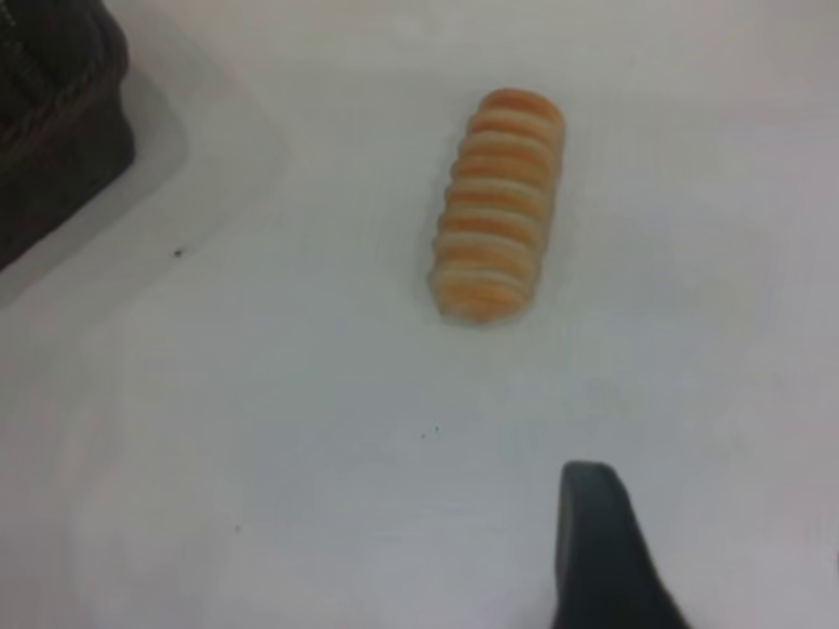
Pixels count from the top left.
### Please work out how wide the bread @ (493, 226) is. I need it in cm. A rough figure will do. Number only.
6

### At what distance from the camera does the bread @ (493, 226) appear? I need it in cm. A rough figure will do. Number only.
45

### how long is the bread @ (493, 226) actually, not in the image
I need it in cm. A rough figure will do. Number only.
14

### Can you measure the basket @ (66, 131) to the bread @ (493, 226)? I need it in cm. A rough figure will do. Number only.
25

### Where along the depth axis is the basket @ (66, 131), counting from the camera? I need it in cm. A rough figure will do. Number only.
46

